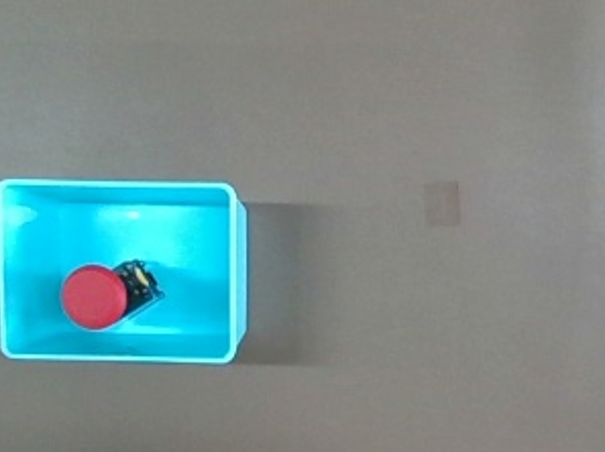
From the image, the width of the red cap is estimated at 38 mm.
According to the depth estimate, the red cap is 464 mm from the camera.
